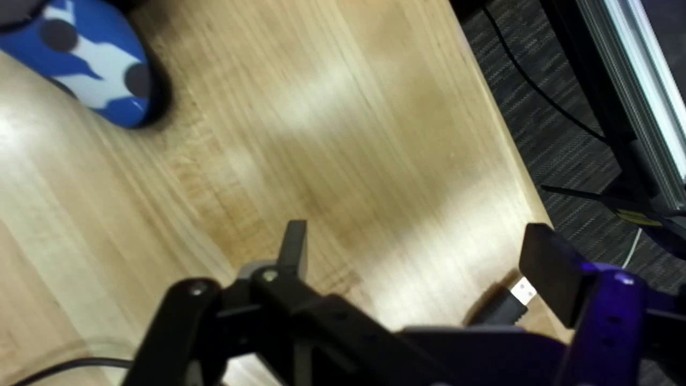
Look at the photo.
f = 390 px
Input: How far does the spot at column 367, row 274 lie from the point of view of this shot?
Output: ~205 millimeters
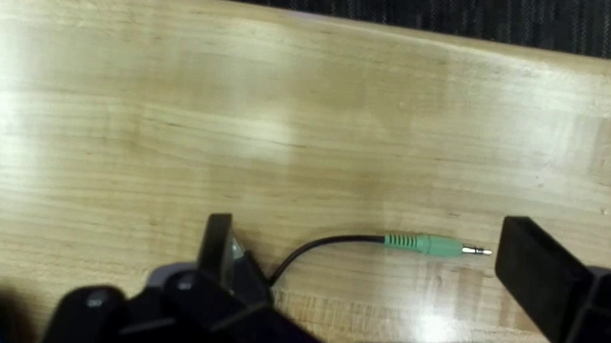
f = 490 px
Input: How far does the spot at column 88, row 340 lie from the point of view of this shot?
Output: ~90 millimeters
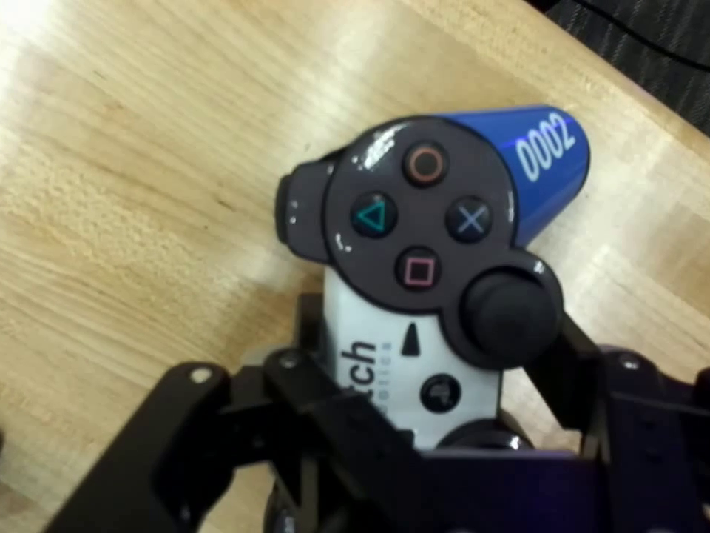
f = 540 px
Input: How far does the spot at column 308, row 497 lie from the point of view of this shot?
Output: ~104 millimeters
